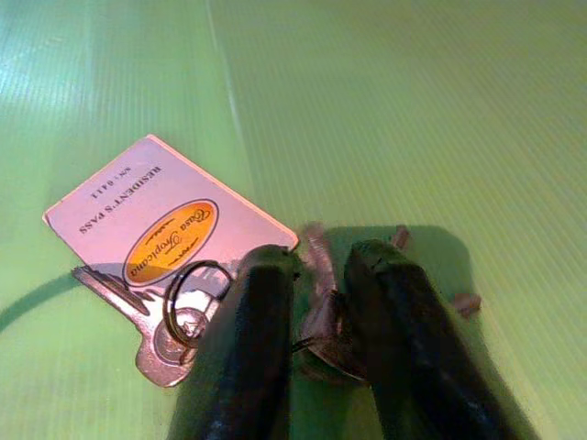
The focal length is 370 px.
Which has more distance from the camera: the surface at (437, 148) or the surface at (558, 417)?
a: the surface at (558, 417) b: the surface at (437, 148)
b: the surface at (437, 148)
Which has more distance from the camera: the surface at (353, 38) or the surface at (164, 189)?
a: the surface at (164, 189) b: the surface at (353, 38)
b: the surface at (353, 38)
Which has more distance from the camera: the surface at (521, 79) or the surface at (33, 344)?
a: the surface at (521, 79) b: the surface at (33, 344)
a: the surface at (521, 79)
